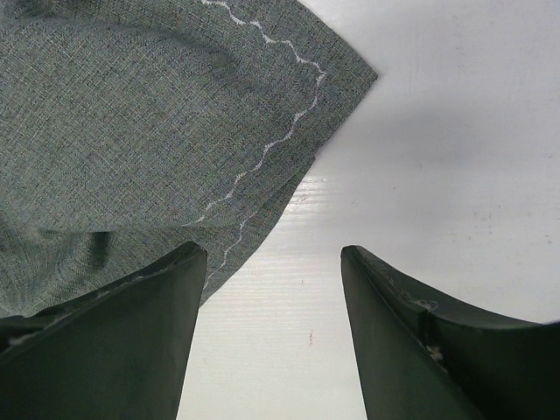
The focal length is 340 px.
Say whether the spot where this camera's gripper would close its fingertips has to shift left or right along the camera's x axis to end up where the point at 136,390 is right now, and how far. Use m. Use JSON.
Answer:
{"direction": "left", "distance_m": 0.031}

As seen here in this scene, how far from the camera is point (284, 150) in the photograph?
19.2 cm

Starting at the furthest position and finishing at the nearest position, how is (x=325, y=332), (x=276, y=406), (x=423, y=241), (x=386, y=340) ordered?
(x=276, y=406) → (x=325, y=332) → (x=423, y=241) → (x=386, y=340)

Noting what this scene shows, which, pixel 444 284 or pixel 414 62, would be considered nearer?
pixel 414 62

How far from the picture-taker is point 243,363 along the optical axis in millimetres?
281

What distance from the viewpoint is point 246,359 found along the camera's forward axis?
0.279 meters

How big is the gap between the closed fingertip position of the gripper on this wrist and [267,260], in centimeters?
9.1

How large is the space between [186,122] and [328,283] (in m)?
0.141

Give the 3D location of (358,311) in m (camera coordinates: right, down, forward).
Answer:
(0.028, 0.037, 0.121)

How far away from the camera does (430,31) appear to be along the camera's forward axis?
0.171 m

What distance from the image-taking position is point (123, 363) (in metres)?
0.073

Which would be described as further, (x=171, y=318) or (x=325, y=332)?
(x=325, y=332)

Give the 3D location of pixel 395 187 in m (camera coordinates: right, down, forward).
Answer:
(0.070, -0.012, 0.205)

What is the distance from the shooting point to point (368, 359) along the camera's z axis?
0.108 m

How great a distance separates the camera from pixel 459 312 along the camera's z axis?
0.074 m

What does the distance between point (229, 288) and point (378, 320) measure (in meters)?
0.170

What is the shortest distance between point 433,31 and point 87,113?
0.182 meters

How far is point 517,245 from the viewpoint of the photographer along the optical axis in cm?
20.9

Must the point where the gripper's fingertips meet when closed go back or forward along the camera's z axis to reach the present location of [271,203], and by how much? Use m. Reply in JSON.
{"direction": "forward", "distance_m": 0.069}

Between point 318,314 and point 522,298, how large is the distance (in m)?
0.135

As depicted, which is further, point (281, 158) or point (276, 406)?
point (276, 406)

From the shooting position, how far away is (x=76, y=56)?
0.165 metres

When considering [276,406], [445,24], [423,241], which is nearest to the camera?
[445,24]

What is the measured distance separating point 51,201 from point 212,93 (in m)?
0.115

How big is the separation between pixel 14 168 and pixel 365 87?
0.198 metres

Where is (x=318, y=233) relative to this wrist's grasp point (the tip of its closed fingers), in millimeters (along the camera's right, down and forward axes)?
(29, -2, 75)

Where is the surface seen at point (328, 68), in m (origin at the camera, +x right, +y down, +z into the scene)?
(0.027, -0.075, 0.184)
